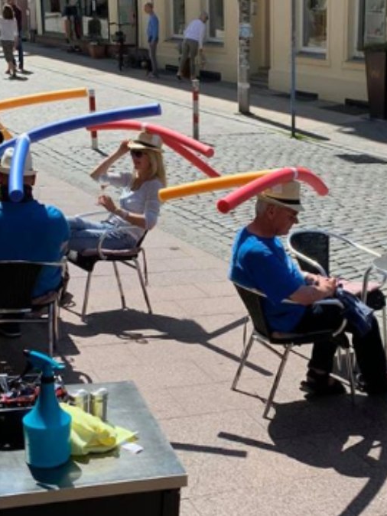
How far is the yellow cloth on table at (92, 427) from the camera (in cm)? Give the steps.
Edge pixels: (59, 403), (136, 438)
Real size ≈ 29.4 cm
Apparent size = √((136 − 59)² + (438 − 403)²) = 85 px
Focal length ≈ 950 px
Distance = focal length × real size ÷ apparent size = 950 × 29.4 ÷ 85 = 328.6 cm
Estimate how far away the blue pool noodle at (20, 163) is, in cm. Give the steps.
Edge pixels: (23, 133), (16, 201)
Real size ≈ 35.4 cm
Apparent size = √((23 − 16)² + (201 − 133)²) = 68 px
Distance = focal length × real size ÷ apparent size = 950 × 35.4 ÷ 68 = 494.6 cm
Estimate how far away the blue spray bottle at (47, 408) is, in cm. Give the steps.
Edge pixels: (47, 355), (46, 469)
Real size ≈ 38.1 cm
Apparent size = √((47 − 46)² + (469 − 355)²) = 114 px
Distance = focal length × real size ÷ apparent size = 950 × 38.1 ÷ 114 = 317.5 cm
